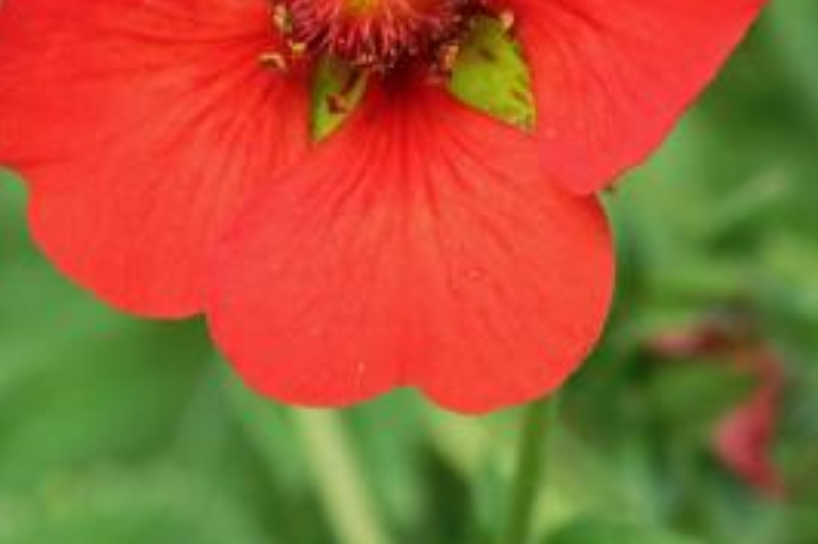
Q: The spot at (99, 425) and the spot at (345, 136): which of them is farther from the lens?
A: Farther: the spot at (99, 425)
Q: Compute the depth of the flower petal located at (413, 265) in camera coordinates. In millimeters, please.
A: The flower petal located at (413, 265) sits about 118 millimetres away.
Q: how far away is the spot at (250, 287) from the camera in this shot
In millimeters, please.
A: Roughly 118 millimetres.
Q: How far is the flower petal located at (413, 265) located from the spot at (345, 136) (millimeters)?
A: Close to 8 millimetres.
Q: the camera and the spot at (278, 149) more than 56 millimetres apart? True or false?
A: True.
